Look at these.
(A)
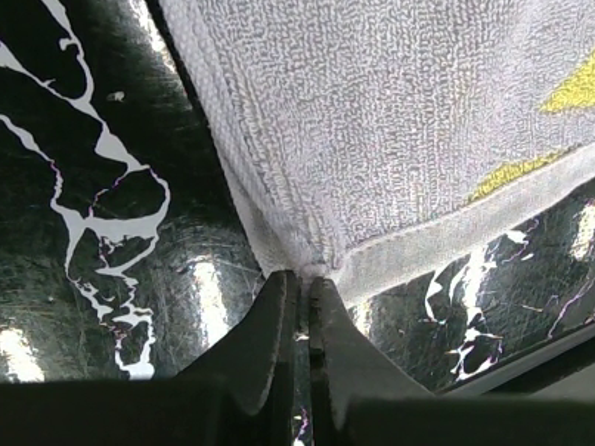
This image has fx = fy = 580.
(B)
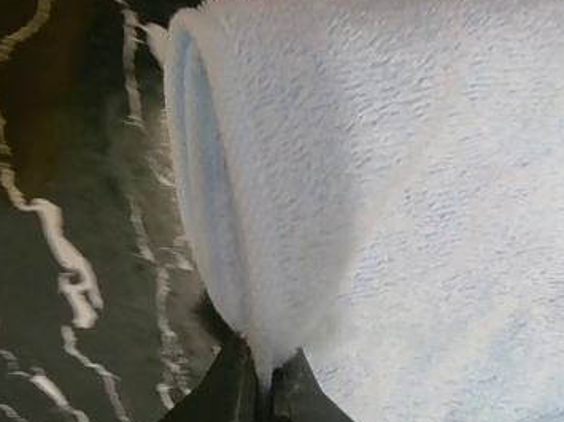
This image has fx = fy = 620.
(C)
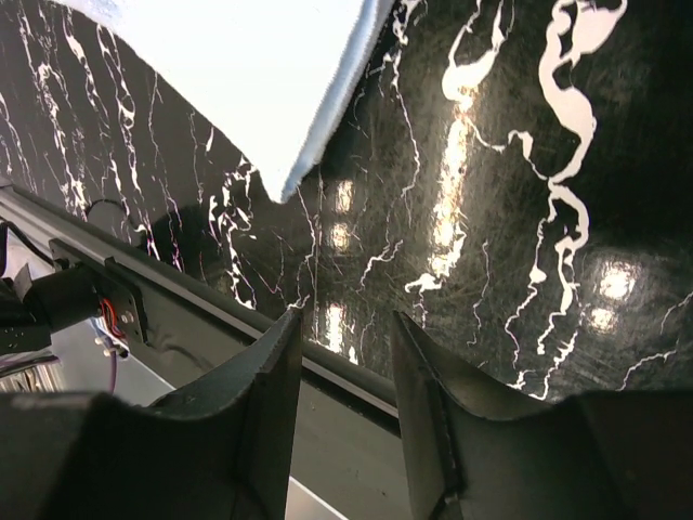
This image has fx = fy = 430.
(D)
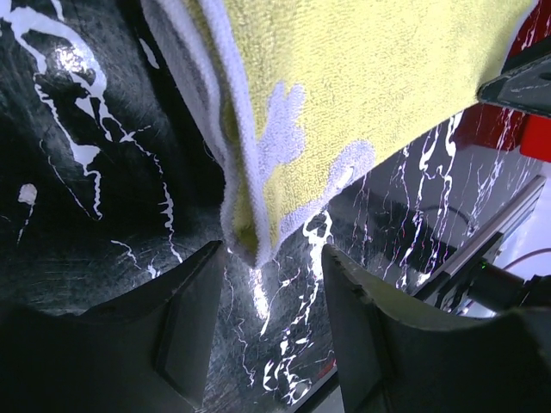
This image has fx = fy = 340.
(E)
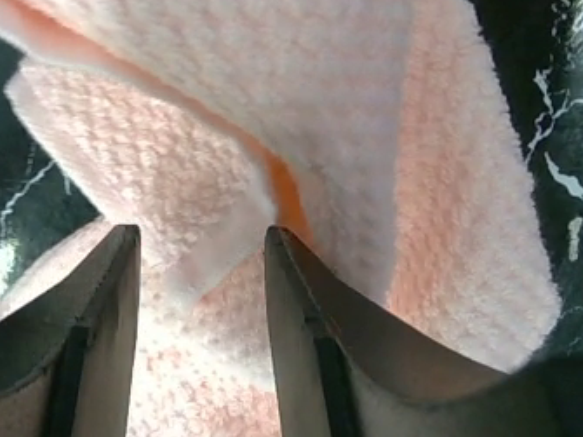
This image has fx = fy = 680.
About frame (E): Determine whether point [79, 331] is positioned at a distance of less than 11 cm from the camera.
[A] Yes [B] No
A
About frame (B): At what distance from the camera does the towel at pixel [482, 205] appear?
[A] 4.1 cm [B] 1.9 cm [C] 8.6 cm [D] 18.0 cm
D
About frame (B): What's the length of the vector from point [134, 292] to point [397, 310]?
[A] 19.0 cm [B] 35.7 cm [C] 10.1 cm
C
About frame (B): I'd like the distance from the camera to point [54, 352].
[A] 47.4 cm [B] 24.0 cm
B
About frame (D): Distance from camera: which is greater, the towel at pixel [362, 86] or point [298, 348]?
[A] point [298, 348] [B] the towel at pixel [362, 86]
A
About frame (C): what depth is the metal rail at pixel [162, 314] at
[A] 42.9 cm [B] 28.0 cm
A
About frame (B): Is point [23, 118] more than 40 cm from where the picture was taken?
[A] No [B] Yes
A
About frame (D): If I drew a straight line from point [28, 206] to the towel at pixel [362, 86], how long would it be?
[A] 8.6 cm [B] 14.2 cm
B
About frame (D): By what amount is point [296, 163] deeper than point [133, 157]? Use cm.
2.4 cm.
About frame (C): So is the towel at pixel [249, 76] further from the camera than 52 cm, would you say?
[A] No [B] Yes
A
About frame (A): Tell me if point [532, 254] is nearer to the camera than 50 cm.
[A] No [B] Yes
B
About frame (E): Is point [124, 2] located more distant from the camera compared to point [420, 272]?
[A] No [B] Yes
A
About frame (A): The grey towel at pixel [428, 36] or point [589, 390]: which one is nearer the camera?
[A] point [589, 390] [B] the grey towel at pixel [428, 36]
B
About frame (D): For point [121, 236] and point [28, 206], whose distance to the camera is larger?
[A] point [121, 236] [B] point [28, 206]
A
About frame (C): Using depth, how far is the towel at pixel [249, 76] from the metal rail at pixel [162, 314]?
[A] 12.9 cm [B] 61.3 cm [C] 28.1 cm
C
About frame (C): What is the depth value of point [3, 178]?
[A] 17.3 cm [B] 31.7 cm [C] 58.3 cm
C
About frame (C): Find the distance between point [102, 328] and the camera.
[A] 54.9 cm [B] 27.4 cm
A
